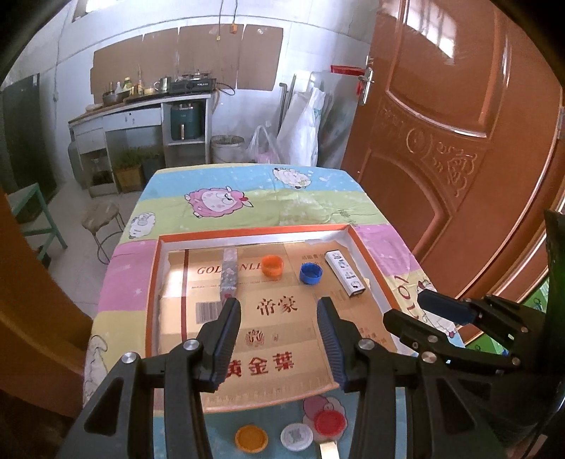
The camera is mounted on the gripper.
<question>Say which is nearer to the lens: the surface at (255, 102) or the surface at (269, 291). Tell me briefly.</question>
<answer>The surface at (269, 291), by the look of it.</answer>
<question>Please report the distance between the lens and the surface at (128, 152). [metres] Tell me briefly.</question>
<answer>Somewhere near 1.39 m.</answer>
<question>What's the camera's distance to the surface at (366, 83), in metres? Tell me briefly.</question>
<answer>0.69 m.</answer>
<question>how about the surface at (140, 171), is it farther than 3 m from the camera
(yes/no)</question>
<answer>no</answer>
